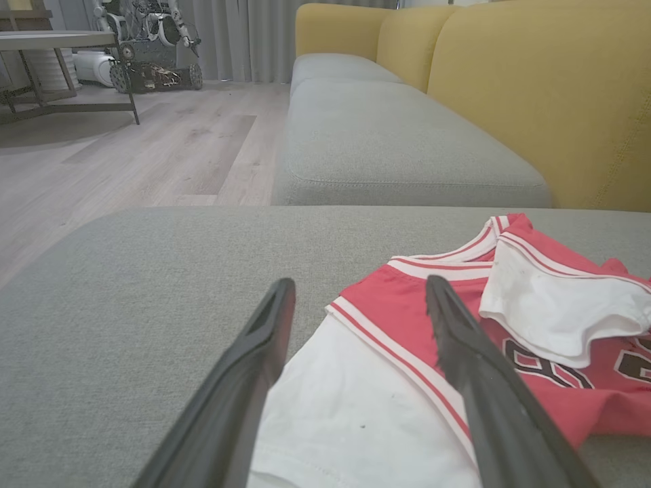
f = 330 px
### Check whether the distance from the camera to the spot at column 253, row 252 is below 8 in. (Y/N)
N.

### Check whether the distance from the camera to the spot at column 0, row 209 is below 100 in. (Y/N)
Y.

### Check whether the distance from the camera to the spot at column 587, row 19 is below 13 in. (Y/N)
N.

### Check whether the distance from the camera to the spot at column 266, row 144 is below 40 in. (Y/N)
N.

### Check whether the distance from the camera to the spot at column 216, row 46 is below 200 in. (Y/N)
Y.

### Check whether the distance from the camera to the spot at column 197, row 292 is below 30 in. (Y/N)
Y.

